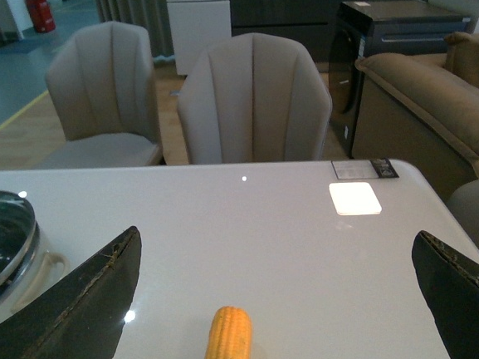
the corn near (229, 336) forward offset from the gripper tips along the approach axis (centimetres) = 14.5
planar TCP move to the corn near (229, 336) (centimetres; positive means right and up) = [-3.0, -27.5]
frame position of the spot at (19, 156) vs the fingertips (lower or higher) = higher
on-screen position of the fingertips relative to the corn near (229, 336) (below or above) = above
